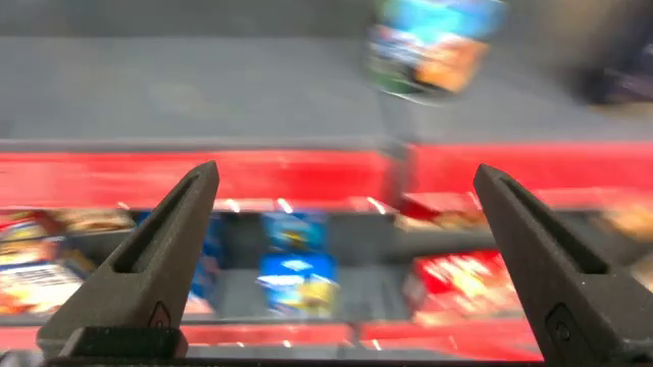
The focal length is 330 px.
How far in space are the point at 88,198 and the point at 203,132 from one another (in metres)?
0.09

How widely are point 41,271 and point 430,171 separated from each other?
1.737 feet

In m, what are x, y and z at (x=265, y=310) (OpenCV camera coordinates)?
(-0.098, 0.211, 0.549)

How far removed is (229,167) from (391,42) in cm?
13.3

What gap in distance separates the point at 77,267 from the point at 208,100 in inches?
16.23

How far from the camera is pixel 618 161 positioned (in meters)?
0.22

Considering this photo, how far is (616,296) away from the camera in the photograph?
0.07 meters

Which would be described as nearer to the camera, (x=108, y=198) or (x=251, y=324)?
(x=108, y=198)

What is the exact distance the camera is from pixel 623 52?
21.4 centimetres

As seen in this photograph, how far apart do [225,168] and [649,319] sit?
203 millimetres

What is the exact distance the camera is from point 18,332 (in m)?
0.53

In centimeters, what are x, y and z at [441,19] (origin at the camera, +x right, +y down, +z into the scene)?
(6.9, -9.6, 19.5)

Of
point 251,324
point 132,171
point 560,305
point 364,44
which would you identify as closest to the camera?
point 560,305

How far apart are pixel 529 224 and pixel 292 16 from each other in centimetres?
30.2

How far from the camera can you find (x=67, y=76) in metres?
0.26

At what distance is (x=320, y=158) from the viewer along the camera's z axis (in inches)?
8.55

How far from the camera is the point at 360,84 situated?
256 millimetres

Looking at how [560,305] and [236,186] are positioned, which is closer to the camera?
[560,305]

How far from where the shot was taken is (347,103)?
0.24m

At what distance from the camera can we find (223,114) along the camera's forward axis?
0.773ft

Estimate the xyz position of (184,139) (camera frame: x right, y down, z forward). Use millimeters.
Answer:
(-94, -29, 221)

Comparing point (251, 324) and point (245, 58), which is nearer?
point (245, 58)

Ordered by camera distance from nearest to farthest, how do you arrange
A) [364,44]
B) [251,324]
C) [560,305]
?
[560,305] → [364,44] → [251,324]
